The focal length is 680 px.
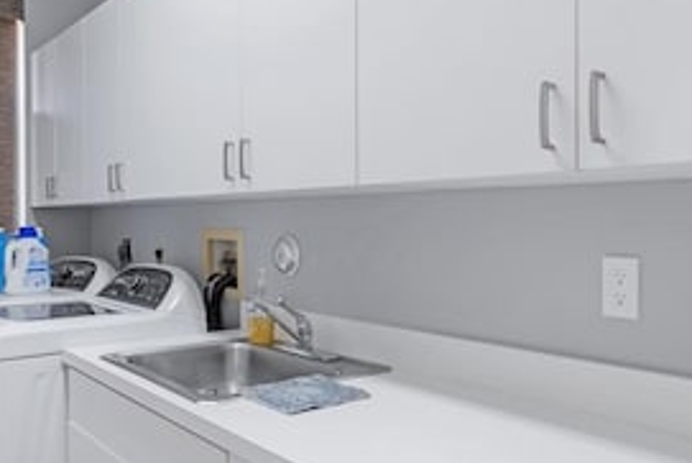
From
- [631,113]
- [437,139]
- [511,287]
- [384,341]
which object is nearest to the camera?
[631,113]

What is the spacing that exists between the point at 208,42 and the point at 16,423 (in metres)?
1.18

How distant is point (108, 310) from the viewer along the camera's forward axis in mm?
2318

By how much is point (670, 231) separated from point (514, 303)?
0.37 meters

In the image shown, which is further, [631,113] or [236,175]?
[236,175]

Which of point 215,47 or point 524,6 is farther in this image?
point 215,47

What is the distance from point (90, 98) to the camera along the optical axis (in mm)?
2557

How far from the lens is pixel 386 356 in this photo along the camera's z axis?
1785 mm

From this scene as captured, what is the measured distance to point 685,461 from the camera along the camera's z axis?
1.10 metres

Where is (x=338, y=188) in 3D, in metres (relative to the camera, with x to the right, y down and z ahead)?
(-0.02, -0.10, 1.50)

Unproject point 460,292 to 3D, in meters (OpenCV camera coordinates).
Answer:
(0.27, 0.14, 1.62)

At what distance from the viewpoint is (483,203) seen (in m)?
1.57

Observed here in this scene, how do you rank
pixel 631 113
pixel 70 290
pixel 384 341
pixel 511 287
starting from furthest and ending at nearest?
pixel 70 290, pixel 384 341, pixel 511 287, pixel 631 113

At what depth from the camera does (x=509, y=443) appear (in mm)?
1175

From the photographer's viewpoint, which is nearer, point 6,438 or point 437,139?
point 437,139

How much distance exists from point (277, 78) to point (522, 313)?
78 centimetres

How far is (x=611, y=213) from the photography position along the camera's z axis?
1332mm

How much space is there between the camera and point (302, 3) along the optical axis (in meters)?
1.54

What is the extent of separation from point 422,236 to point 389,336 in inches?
10.9

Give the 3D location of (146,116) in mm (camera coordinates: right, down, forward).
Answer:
(-643, -370, 2168)

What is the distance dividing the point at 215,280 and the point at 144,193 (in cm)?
38

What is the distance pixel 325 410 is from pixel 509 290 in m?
0.48

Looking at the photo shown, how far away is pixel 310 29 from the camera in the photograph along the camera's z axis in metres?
1.52
